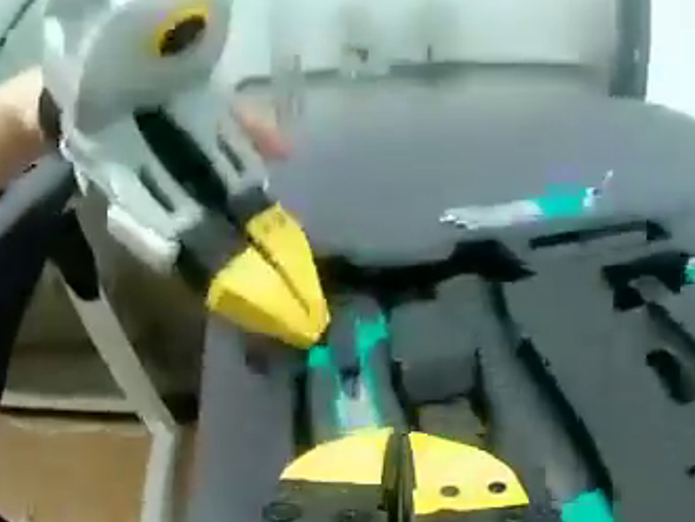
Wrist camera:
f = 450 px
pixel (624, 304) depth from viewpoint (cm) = 19.0
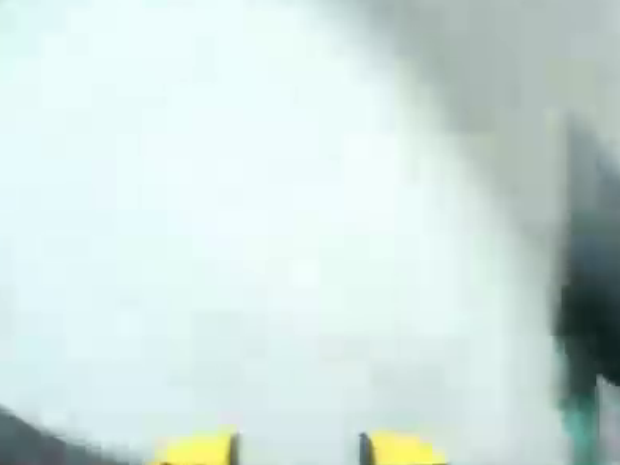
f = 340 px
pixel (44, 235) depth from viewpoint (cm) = 45.2
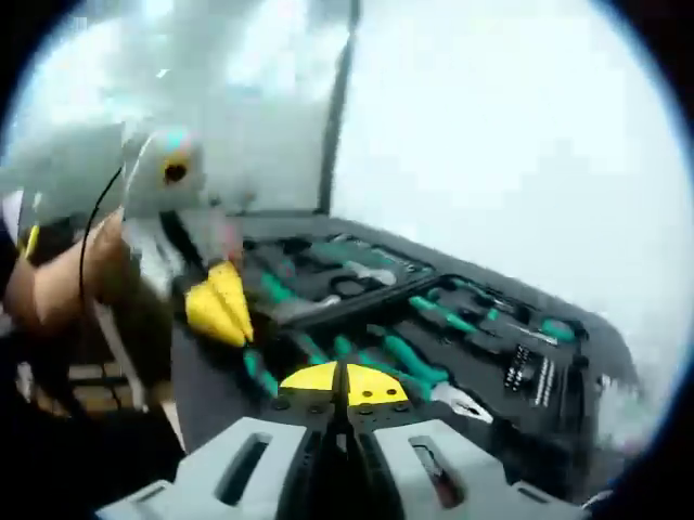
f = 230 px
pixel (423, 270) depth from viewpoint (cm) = 39.6
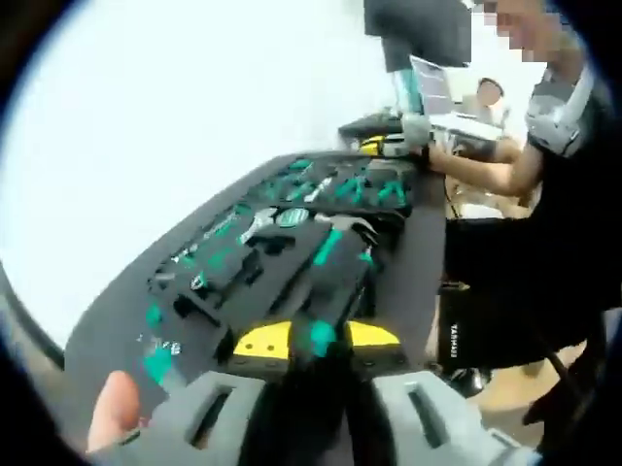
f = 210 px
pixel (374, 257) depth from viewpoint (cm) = 23.2
